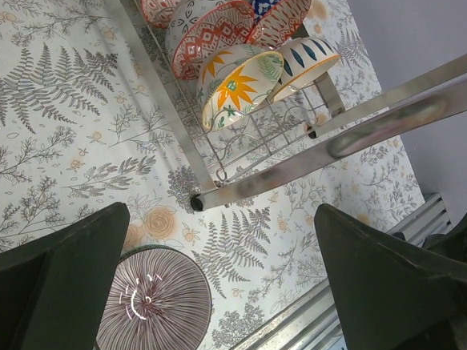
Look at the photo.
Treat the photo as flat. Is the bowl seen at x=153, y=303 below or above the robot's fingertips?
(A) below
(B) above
A
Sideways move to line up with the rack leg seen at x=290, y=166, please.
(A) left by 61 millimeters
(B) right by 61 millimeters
B
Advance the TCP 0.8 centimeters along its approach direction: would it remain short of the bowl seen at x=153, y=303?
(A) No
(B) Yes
B
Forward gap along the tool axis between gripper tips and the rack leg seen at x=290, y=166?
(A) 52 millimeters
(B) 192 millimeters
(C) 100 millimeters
C
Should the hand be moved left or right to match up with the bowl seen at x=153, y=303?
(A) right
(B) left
B
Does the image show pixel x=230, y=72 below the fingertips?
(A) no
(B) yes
A
